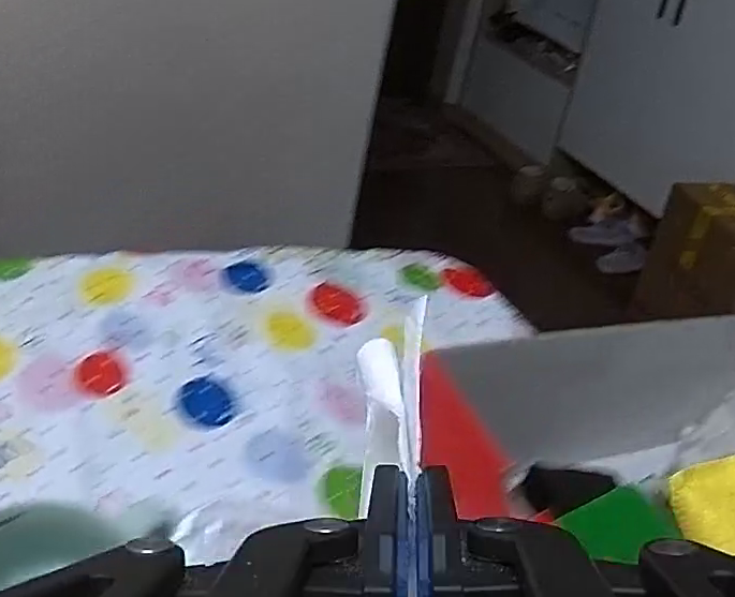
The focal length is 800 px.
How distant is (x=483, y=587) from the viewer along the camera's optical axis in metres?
0.098

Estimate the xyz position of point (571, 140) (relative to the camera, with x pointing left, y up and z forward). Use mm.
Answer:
(-691, 538, 2648)

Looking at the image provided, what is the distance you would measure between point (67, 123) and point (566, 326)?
138.6 centimetres

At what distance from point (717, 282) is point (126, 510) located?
1715 millimetres

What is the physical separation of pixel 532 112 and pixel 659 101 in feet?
2.090

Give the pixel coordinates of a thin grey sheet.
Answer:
(400, 404)

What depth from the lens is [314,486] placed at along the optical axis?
1.472ft

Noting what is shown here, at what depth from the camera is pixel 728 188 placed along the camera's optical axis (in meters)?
1.981

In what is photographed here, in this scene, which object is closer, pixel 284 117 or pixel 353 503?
pixel 353 503

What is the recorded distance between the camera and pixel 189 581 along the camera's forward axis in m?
0.095

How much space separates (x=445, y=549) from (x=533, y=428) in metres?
0.364

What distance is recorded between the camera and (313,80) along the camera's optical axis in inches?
52.62

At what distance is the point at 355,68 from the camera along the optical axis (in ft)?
4.446

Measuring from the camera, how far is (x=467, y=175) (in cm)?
280.5

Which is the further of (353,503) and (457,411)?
(353,503)

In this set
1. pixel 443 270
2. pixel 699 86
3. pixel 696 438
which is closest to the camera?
pixel 696 438

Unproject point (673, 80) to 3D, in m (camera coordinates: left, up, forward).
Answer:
(-0.898, 0.645, 2.197)

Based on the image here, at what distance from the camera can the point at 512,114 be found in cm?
293.7
